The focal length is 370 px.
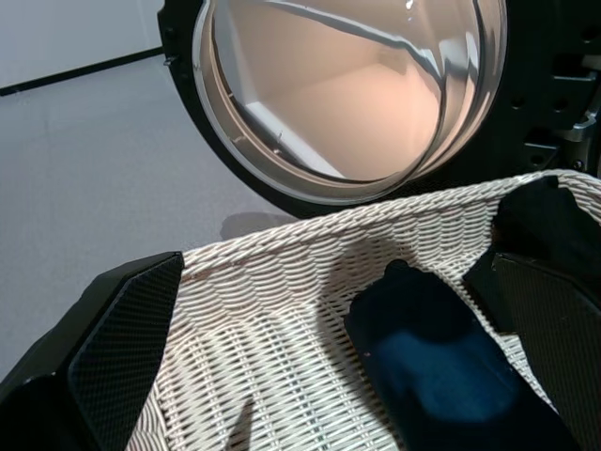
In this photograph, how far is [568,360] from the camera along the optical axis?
0.088m

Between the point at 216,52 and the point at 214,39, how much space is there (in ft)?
0.040

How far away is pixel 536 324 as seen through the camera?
98 millimetres

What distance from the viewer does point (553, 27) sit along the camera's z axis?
0.266 meters

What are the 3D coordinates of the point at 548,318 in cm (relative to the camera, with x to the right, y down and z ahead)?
(6.4, 2.3, 9.4)

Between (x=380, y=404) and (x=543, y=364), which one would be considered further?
(x=380, y=404)

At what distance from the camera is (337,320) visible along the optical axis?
28.9 centimetres

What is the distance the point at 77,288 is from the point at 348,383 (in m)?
0.658

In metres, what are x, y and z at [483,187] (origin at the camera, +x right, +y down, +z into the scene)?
(0.167, -0.038, 0.333)

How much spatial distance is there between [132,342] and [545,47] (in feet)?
1.110

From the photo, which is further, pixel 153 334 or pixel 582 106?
pixel 582 106

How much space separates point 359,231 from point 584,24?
0.217 metres

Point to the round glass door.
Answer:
(347, 94)

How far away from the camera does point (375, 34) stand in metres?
0.298

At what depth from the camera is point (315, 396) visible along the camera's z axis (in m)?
0.246

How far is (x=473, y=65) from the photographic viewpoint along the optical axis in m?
0.286

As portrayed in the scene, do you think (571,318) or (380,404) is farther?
(380,404)

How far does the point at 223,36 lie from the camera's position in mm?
361
